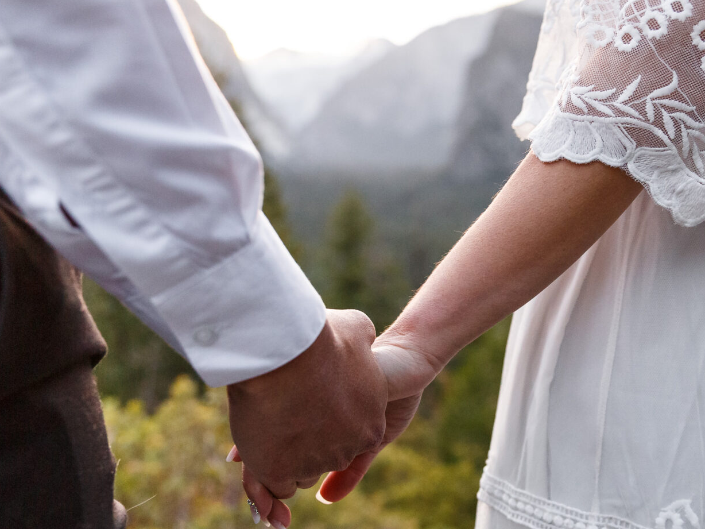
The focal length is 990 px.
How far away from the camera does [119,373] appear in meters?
10.1

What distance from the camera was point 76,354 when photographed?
916 mm

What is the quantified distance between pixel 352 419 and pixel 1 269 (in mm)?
355

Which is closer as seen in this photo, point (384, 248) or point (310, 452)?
point (310, 452)

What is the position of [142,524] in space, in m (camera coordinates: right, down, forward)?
(-0.77, 0.97, 3.75)

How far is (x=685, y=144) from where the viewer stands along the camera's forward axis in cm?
97

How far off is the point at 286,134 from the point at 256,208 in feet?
76.8

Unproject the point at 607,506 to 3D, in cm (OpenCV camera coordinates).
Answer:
(29, 27, 108)

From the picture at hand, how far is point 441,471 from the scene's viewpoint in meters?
7.28

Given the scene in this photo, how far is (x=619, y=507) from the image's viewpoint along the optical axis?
3.53 feet

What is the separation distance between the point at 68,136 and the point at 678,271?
672mm

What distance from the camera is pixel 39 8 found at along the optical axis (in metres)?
0.75

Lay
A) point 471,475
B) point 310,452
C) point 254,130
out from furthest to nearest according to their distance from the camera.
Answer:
point 254,130 → point 471,475 → point 310,452

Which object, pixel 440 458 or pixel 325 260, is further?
pixel 325 260

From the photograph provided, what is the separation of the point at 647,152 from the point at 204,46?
1120 centimetres

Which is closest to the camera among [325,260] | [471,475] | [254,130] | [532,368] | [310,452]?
[310,452]

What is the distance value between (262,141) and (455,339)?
14.3 meters

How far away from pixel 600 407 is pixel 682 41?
1.36 feet

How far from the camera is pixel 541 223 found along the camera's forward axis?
1022mm

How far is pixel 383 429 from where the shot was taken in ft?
3.49

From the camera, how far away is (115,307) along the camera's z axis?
1120cm

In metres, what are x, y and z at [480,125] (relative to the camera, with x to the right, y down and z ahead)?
(3.33, -3.58, 25.53)

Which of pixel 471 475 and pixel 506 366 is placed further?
pixel 471 475
